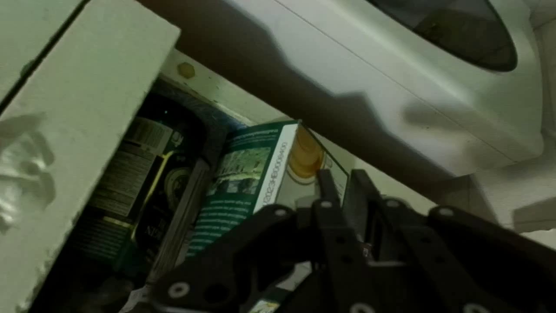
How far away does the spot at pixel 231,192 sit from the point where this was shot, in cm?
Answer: Close to 19.4 cm.
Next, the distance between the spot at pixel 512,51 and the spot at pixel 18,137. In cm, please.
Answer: Roughly 46.9 cm.
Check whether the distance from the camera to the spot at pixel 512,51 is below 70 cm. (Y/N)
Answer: Y.
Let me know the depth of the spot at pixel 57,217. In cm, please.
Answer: 13.8 cm from the camera.
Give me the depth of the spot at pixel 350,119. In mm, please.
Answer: 359 mm, roughly.
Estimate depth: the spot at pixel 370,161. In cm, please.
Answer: It's about 43.2 cm away.
